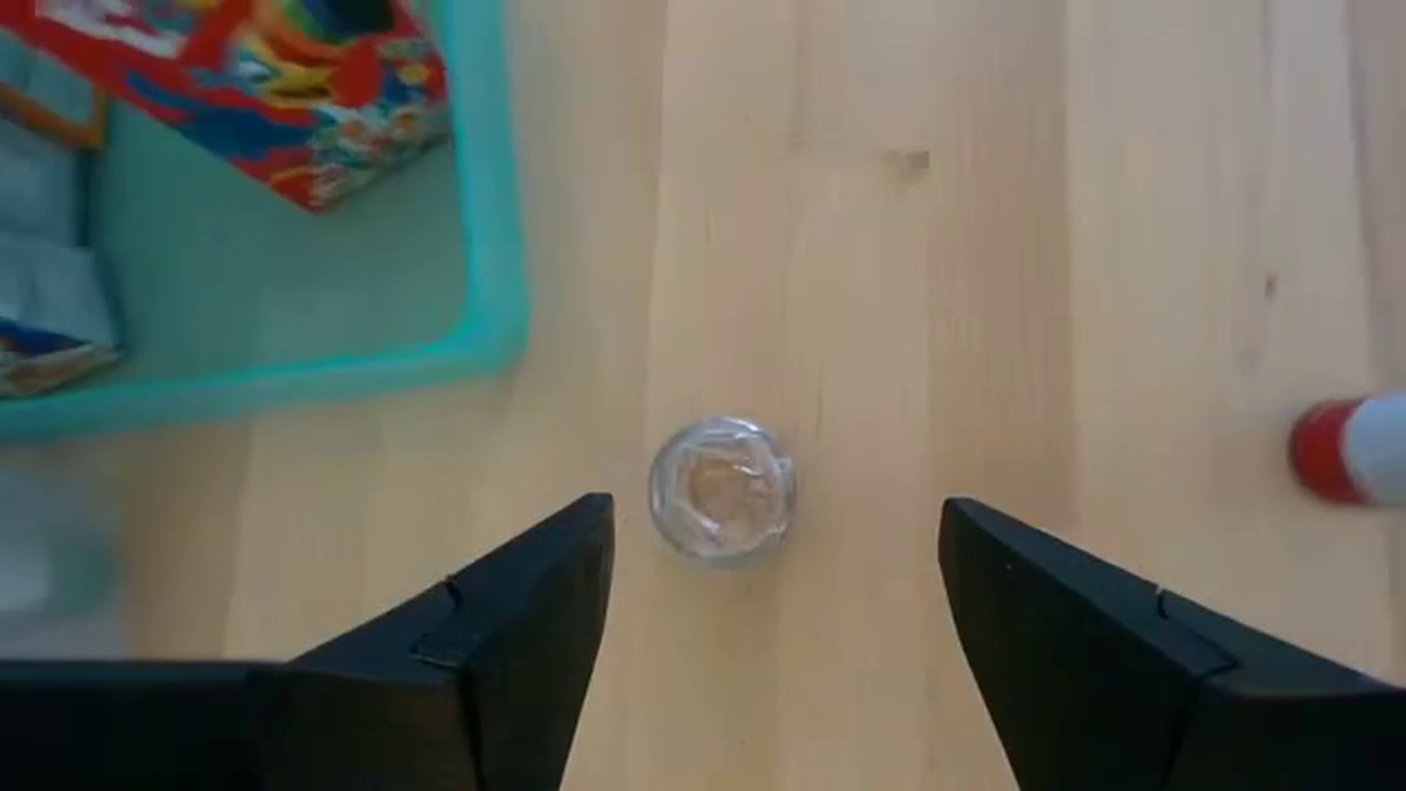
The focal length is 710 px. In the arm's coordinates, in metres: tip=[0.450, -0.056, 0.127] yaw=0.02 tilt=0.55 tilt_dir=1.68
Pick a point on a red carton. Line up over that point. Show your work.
Red carton: pixel (295, 84)
Going straight down, the gripper lands at: (767, 534)
Error right in the picture ≈ -0.132 m
Error up in the picture ≈ 0.127 m
Picture right, in the arm's axes = (cos(yaw), sin(yaw)) = (cos(0.02), sin(0.02)) = (1.000, 0.020)
Picture up, in the arm's axes = (-sin(yaw), cos(yaw)) = (-0.020, 1.000)
Move = error right · picture right + error up · picture up = -0.132 · (1.000, 0.020) + 0.127 · (-0.020, 1.000) = (-0.135, 0.124) m
Goal = tip + move = (0.450, -0.056) + (-0.135, 0.124) = (0.315, 0.068) m
Length of the move = √((-0.135)² + 0.124²) = 0.183 m
Lined up to begin with (within 0.02 m)? 0.183 ≥ 0.02, so no
